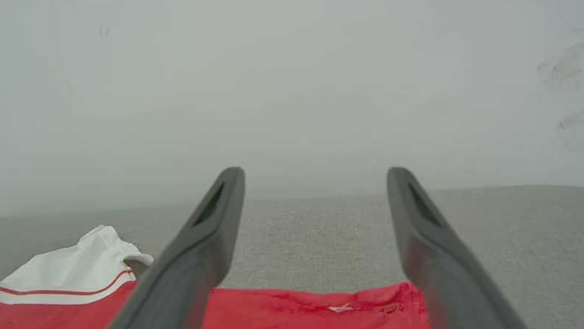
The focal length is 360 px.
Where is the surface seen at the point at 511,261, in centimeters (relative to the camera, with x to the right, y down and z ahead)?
(20.5, 9.1, 32.6)

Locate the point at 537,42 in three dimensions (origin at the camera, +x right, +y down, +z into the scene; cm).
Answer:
(37.1, -18.4, 51.6)

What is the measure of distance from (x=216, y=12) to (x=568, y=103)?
58.3cm

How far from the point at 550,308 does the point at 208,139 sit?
0.560m

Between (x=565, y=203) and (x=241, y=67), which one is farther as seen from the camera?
(x=241, y=67)

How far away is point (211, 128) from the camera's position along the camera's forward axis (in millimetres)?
661

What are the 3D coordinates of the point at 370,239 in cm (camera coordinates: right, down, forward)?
(8.5, 8.1, 38.6)

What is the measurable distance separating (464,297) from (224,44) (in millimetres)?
589

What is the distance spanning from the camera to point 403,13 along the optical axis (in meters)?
0.530

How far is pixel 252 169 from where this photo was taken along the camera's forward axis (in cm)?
68.1

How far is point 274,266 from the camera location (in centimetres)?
37.0

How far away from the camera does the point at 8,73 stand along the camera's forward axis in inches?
26.72

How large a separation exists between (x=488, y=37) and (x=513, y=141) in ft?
0.598

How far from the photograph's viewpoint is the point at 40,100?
694 mm

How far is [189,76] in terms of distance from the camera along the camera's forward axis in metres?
0.627

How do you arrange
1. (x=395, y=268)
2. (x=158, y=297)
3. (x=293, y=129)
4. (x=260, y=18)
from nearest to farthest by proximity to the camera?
(x=158, y=297), (x=395, y=268), (x=260, y=18), (x=293, y=129)

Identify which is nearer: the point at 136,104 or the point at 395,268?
the point at 395,268

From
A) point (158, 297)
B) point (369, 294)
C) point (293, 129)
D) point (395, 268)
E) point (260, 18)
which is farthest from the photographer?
point (293, 129)

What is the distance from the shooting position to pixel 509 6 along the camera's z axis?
50.2cm

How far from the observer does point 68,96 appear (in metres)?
0.681

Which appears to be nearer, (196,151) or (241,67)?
(241,67)

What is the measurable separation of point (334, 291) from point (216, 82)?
0.426m

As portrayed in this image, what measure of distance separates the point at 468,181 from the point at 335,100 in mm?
279
